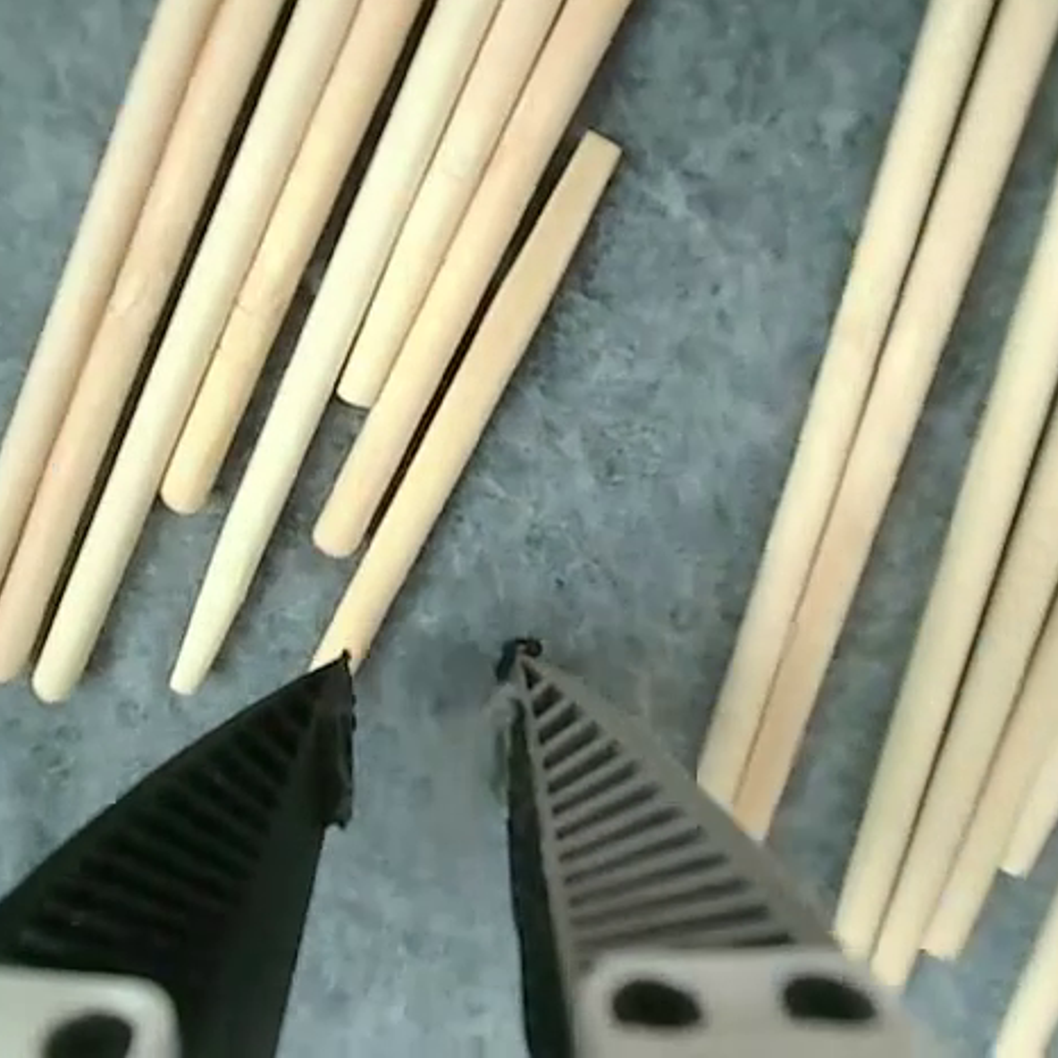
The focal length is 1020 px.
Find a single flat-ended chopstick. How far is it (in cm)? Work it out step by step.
Pixel: (464, 402)
Endpoints: (342, 651), (604, 139)
Size in pixels = sqrt((604 - 342)^2 + (651 - 139)^2) = 575 px
Actual size: about 6.7 cm
Depth = focal length * actual size / size in pixels = 1020 * 6.7 / 575 = 11.9 cm
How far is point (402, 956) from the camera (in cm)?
15.5
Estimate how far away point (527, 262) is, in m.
0.11
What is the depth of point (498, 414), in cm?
12.1
